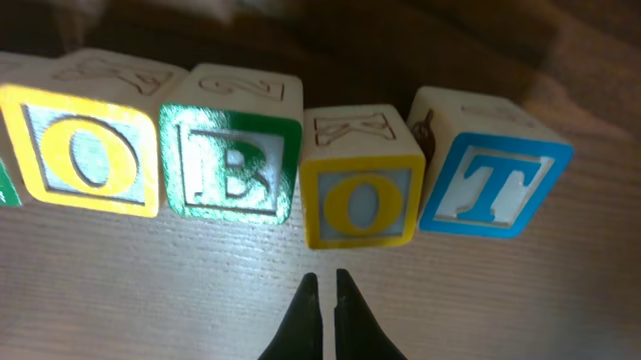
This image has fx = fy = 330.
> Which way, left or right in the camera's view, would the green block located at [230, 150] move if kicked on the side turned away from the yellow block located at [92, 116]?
left
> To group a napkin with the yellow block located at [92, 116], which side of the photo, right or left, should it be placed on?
left
